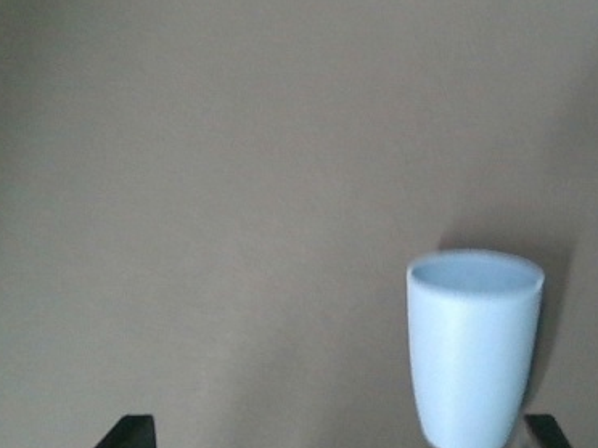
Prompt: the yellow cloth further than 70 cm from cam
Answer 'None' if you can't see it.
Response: None

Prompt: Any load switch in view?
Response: no

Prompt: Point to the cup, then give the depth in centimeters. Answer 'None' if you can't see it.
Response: (475, 354), 34.6 cm

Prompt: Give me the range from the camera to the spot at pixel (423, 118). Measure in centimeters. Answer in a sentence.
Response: The depth of the spot at pixel (423, 118) is 38.0 cm.

